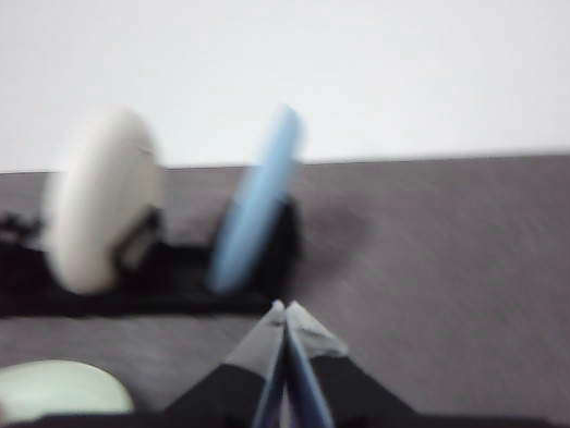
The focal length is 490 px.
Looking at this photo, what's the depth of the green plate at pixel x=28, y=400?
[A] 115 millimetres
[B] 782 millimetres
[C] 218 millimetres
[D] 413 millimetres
D
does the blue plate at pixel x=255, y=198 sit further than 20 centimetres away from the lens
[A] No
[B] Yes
B
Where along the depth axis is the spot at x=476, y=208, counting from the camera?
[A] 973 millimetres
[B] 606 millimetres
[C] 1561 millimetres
B
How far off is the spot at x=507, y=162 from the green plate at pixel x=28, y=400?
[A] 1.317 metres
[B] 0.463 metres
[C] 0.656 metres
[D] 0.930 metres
C
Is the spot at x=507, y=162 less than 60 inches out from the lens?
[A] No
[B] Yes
B
